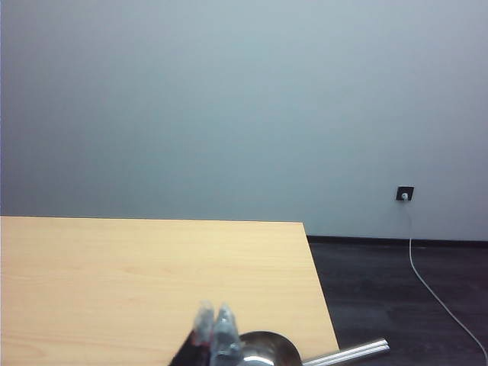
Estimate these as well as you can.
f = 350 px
Q1. Does the shiny metal scoop at column 268, row 351 lie closer than 70 centimetres to the tips of the claw? Answer yes or no.
A1. yes

